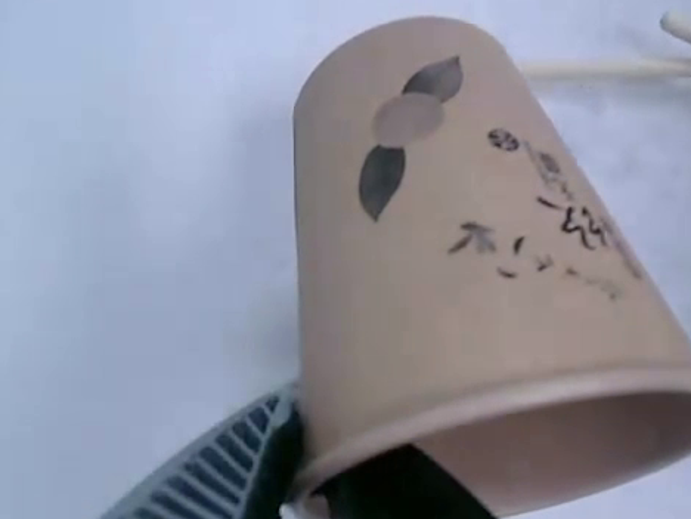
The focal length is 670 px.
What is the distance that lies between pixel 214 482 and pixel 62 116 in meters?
0.17

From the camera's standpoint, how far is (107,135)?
0.749 ft

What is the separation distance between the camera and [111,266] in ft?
0.75

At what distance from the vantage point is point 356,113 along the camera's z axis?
14.2 cm

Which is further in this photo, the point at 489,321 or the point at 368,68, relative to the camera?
the point at 368,68

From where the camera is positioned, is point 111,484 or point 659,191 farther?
point 111,484

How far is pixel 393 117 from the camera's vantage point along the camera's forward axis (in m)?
0.13

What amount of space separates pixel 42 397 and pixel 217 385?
0.230 ft

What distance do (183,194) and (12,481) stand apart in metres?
0.13

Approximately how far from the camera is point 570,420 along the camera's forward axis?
15.2 cm

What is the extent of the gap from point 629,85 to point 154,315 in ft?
0.53

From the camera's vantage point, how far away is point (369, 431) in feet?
0.33

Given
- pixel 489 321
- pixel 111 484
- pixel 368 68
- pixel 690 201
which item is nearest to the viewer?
pixel 489 321

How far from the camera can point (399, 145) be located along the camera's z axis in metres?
0.13

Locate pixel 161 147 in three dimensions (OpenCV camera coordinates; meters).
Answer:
(-0.061, -0.037, 0.223)

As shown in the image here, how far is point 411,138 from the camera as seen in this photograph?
0.13 metres

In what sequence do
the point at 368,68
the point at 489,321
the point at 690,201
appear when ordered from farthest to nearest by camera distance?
the point at 690,201
the point at 368,68
the point at 489,321

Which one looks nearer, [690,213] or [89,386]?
[690,213]

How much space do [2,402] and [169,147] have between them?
0.375 feet

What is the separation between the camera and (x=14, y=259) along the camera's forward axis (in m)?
0.24

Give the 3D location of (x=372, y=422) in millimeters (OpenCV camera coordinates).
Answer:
(4, 25, 102)

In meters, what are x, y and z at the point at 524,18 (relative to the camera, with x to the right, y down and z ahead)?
(0.051, -0.068, 0.195)
